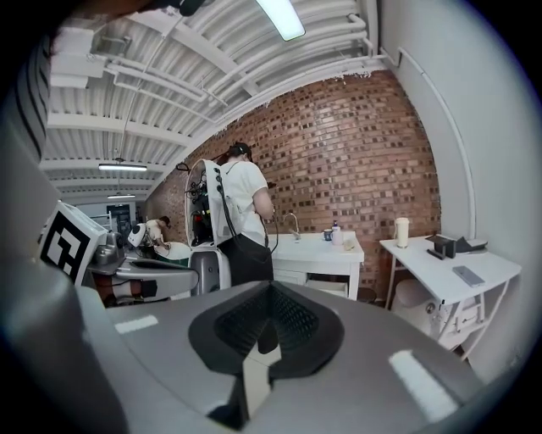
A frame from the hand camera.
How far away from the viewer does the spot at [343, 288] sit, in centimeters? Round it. about 66 cm
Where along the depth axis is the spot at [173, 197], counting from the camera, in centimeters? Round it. about 252 cm
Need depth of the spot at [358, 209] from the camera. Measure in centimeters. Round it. about 99 cm
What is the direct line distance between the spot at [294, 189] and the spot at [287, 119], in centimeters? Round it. about 79 cm
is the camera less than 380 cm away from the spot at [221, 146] yes
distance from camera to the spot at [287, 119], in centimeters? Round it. about 121 cm
